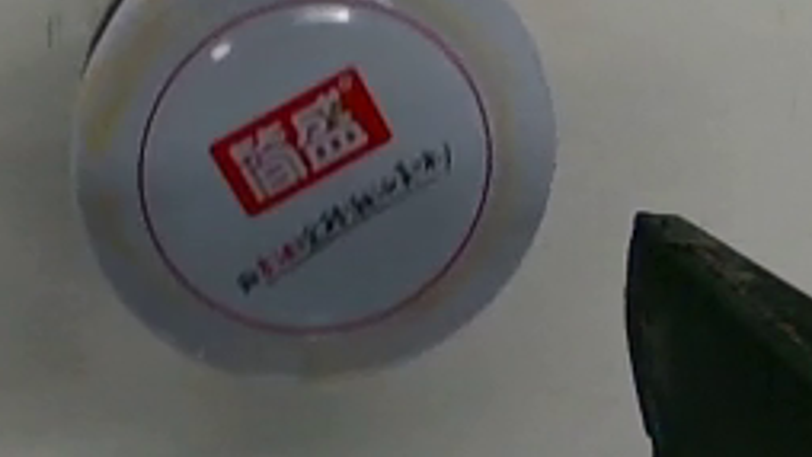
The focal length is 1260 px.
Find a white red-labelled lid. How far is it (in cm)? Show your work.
Pixel: (318, 119)
Endpoints: (75, 140), (554, 140)
Apparent size = 554 - 75 = 479 px
Physical size ≈ 6.0 cm
Depth = focal length * physical size / apparent size = 1260 * 6.0 / 479 = 15.8 cm
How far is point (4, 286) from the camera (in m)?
0.256
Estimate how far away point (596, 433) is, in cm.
28.6
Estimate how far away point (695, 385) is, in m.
0.120
